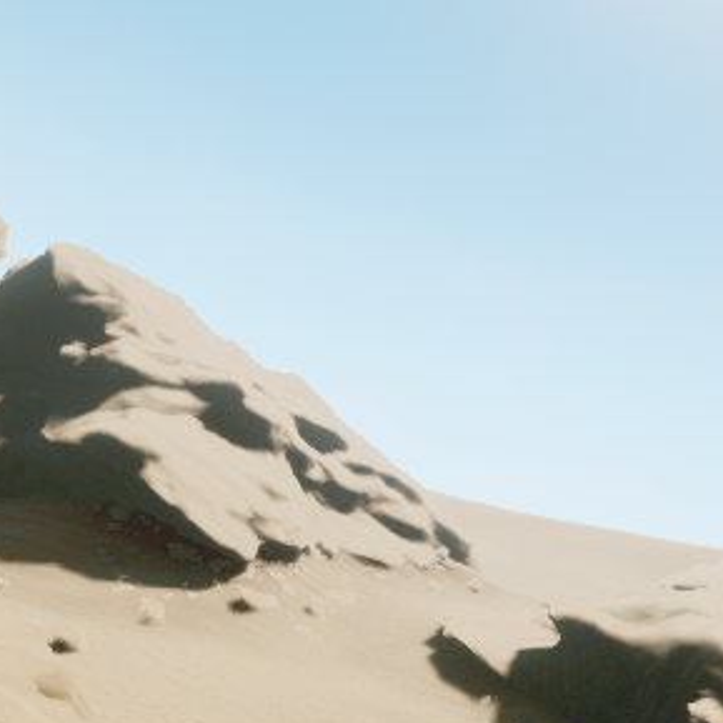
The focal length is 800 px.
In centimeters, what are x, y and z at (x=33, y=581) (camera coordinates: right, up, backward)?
(-1618, -1102, -3968)

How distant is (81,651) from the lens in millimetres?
32171

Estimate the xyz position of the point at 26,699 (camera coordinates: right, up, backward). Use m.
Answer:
(-3.60, -3.66, -8.57)

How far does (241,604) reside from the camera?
4211cm

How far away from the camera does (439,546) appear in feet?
207

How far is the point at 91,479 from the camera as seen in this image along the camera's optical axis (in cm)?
4940

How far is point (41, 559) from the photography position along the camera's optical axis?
1658 inches

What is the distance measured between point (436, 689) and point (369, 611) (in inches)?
412

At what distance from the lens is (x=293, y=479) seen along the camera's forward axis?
55192 mm

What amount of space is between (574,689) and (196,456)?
26.5m

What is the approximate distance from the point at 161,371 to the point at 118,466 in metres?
11.1

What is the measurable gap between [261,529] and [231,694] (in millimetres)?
17238

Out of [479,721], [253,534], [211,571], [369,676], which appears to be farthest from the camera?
[253,534]

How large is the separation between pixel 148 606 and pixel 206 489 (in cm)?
948

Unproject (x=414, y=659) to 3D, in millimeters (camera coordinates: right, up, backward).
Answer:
(2741, -15476, -40588)

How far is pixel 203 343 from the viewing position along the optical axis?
226 ft

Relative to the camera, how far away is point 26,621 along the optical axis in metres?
34.2

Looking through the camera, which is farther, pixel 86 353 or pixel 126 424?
pixel 86 353

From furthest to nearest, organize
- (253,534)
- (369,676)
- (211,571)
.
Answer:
1. (253,534)
2. (211,571)
3. (369,676)

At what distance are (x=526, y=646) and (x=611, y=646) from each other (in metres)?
7.26

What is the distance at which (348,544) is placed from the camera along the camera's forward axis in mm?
55987

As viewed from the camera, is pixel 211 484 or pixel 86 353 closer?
pixel 211 484

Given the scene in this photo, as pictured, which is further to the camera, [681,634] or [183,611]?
[183,611]
